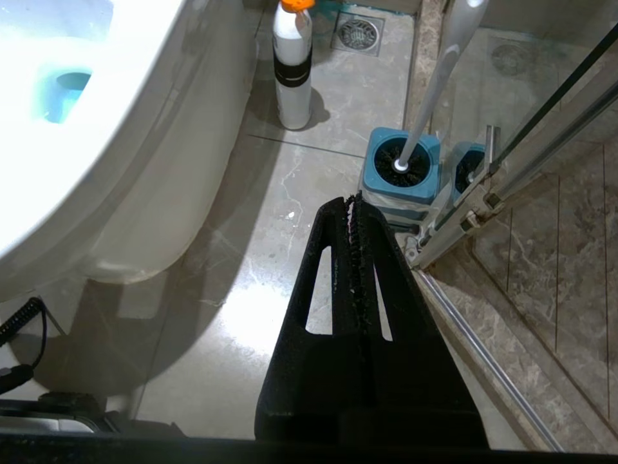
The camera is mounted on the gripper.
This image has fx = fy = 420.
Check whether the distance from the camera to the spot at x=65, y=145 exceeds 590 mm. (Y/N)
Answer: N.
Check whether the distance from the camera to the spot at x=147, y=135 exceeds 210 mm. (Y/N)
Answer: Y.
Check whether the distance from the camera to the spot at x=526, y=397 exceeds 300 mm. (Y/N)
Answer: Y.
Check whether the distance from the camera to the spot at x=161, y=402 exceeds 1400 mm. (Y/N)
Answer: N.
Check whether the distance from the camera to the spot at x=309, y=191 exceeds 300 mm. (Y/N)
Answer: Y.
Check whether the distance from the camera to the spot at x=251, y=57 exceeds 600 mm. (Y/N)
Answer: Y.
